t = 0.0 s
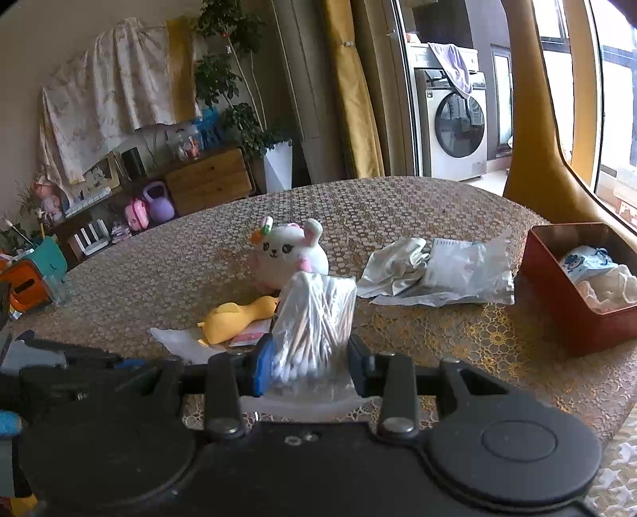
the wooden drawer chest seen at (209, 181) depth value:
1705 mm.
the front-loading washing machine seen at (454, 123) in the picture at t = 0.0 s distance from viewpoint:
1640 mm.
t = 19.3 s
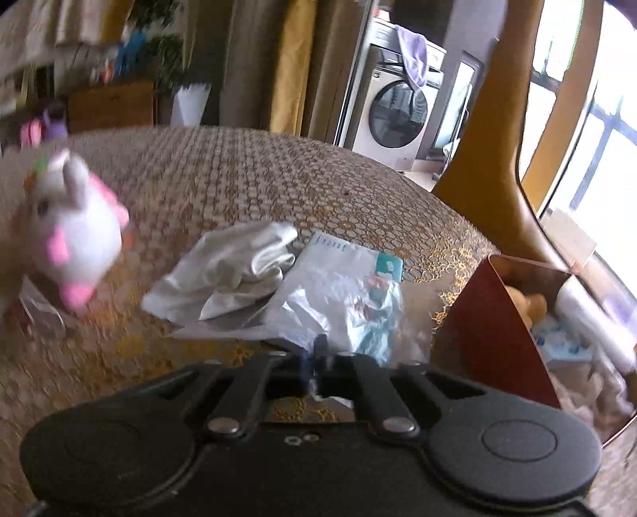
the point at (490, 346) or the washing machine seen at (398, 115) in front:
The point at (490, 346).
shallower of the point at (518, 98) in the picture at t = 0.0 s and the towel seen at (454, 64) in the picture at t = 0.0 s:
The point at (518, 98) in the picture at t = 0.0 s.
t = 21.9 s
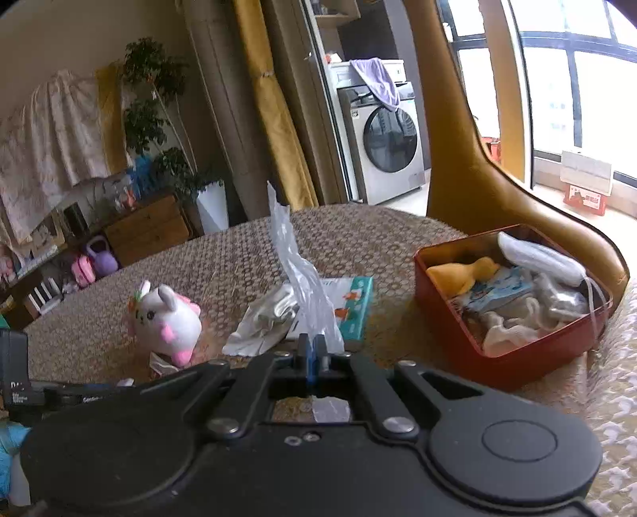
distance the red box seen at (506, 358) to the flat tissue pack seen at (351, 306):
194 mm.
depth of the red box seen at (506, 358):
185 mm.
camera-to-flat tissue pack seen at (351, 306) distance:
347 mm.
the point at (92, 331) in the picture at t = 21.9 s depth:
478 mm.
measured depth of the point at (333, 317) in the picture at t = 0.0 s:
143 mm.
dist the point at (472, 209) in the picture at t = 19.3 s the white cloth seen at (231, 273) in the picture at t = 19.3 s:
621 mm.
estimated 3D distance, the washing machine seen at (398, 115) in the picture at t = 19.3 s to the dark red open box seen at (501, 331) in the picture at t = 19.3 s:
1836 mm.
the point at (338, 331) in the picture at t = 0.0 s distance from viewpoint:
139 mm.
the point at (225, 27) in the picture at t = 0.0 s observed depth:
1301 mm.
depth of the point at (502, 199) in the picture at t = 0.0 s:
532 mm.
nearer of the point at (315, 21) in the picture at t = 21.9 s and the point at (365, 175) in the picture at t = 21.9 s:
The point at (315, 21) in the picture at t = 21.9 s.
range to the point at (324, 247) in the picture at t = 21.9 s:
537 mm.
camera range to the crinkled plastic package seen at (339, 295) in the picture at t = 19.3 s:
197 mm.
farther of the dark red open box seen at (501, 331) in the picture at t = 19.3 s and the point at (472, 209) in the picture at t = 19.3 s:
The point at (472, 209) in the picture at t = 19.3 s.
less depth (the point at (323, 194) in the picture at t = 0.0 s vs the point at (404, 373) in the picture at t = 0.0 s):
The point at (404, 373) in the picture at t = 0.0 s.
